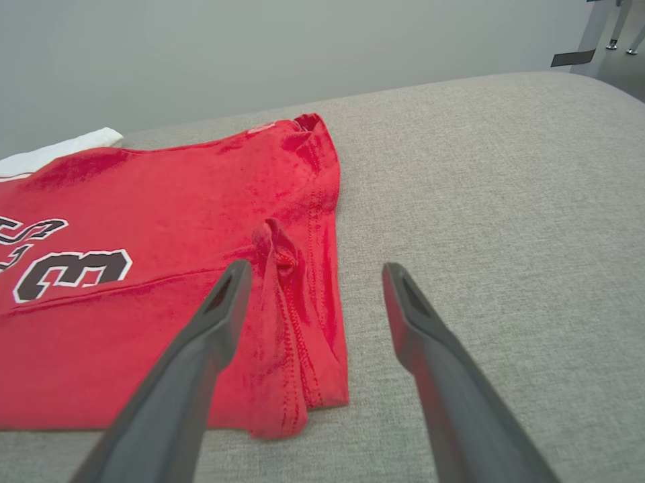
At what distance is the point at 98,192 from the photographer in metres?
0.28

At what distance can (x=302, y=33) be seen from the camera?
504mm

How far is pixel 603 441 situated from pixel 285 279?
154 mm

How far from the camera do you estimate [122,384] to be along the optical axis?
15.9 centimetres

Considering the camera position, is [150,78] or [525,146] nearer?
[525,146]

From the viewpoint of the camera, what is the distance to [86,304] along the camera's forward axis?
0.19 meters

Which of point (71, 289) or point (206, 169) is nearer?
point (71, 289)

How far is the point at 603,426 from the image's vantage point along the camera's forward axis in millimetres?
138

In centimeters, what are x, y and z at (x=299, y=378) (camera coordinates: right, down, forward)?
(-1.0, 6.1, 14.8)

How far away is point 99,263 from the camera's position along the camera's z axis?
8.63 inches

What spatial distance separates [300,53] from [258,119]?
0.784 ft

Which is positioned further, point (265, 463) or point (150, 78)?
point (150, 78)

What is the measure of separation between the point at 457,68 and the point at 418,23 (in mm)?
104

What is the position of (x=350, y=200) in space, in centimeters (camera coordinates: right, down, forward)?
(2.0, -2.9, 23.6)

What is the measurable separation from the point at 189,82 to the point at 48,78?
0.828 ft

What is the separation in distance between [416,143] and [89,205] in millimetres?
281

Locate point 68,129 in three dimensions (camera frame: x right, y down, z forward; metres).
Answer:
(-0.501, -0.223, 0.614)

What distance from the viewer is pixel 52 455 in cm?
14.7

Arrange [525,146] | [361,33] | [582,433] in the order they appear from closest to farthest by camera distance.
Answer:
[582,433] → [525,146] → [361,33]

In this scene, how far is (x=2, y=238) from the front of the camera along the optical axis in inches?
9.78

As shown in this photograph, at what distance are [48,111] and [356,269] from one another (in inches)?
28.13

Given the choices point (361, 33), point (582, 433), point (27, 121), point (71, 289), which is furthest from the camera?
point (27, 121)

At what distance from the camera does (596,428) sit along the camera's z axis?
138 millimetres
